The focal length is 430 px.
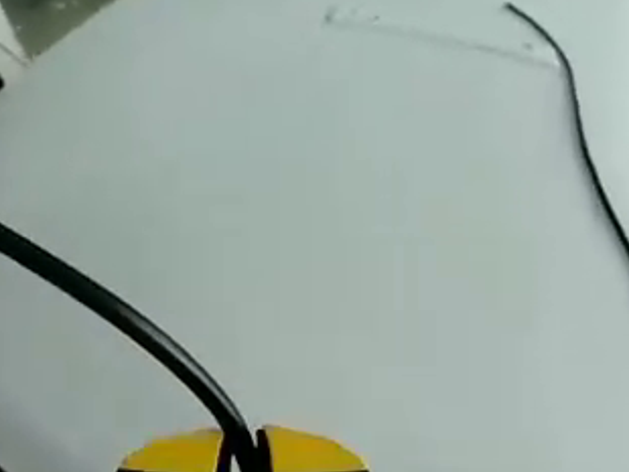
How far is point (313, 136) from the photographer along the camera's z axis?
0.370 metres

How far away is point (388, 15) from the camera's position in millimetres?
519

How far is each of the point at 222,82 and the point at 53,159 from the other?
7.88 inches

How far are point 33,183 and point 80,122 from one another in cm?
9.7

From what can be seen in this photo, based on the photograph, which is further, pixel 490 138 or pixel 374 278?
pixel 490 138

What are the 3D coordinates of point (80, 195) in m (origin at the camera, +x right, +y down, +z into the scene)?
(-0.209, -0.036, 0.343)

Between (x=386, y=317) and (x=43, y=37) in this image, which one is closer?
(x=386, y=317)

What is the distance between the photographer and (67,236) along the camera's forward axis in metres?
0.315

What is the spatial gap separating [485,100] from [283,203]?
0.237m

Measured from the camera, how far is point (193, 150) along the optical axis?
14.53 inches

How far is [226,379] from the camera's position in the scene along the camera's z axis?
242 mm

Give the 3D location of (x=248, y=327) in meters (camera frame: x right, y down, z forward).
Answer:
(-0.040, 0.057, 0.262)

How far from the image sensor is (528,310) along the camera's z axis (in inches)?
10.15

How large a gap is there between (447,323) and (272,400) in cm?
11.6

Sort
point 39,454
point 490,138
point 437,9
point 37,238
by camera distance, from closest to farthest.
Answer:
point 39,454 < point 37,238 < point 490,138 < point 437,9

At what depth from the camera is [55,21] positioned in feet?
8.263

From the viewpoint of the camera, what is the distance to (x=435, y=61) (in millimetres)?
438

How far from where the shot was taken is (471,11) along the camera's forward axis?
52.4cm

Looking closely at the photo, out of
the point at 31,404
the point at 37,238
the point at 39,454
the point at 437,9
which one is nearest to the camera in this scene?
the point at 39,454

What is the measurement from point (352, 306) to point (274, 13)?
45.4cm

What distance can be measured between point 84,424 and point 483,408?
0.240 metres

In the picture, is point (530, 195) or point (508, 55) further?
point (508, 55)

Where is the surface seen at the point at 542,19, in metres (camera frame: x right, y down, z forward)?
(0.357, -0.309, 0.516)
